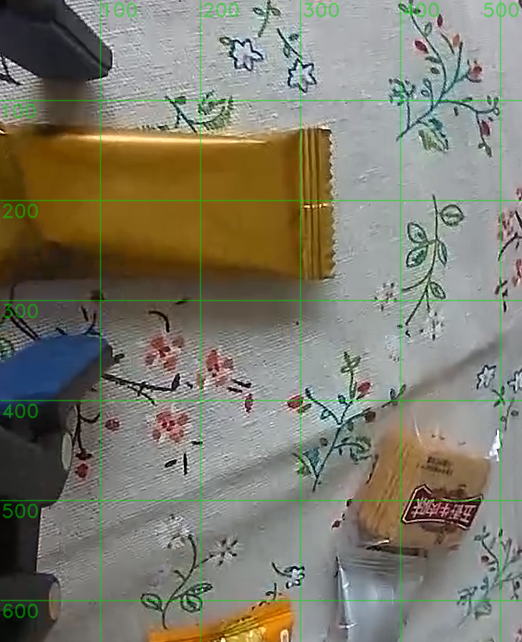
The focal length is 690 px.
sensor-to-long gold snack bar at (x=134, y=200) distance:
146 millimeters
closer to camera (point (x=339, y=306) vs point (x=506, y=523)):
Point (x=339, y=306)
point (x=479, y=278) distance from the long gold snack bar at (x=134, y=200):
128 millimeters
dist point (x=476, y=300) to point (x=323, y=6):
109 millimeters
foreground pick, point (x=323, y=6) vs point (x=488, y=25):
Point (x=323, y=6)
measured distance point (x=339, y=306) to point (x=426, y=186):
48 millimeters
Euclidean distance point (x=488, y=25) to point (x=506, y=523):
193 millimeters
